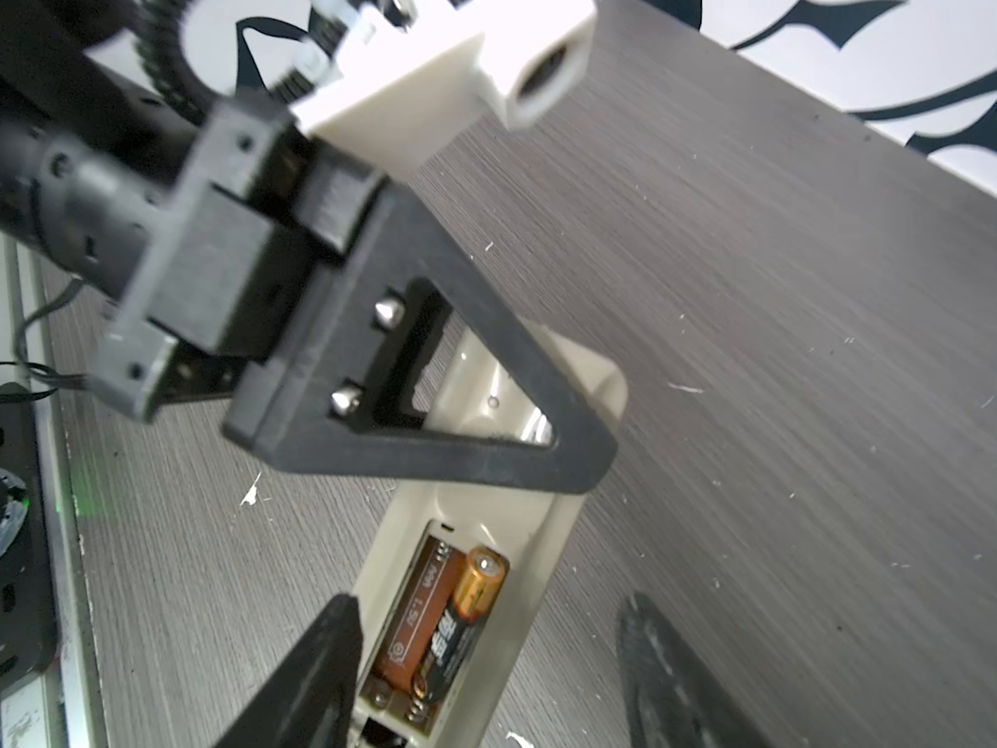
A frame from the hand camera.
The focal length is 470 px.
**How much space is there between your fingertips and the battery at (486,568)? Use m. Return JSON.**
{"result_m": 0.027}

